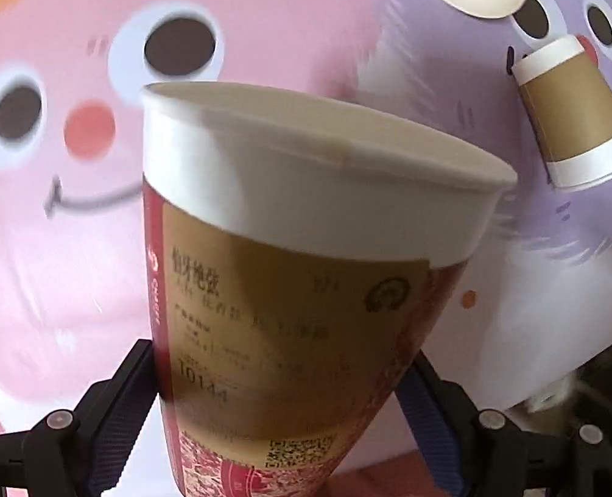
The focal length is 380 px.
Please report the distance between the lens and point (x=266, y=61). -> 242 millimeters
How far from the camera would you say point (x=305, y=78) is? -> 249 millimeters
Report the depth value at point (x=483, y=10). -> 252 millimeters
